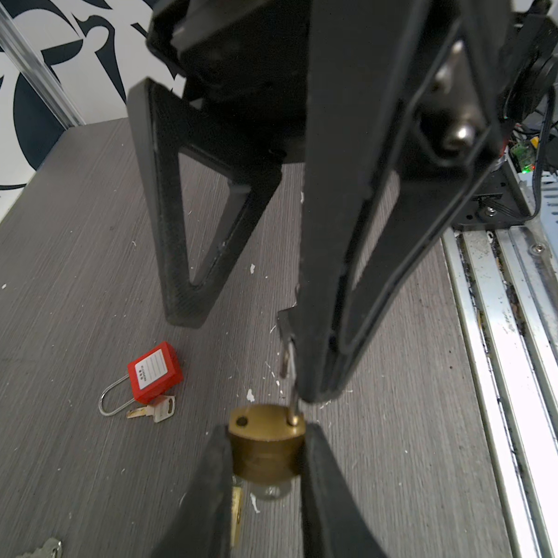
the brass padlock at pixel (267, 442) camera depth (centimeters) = 8.2
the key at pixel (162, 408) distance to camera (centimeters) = 30.8
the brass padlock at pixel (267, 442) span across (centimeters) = 1.9
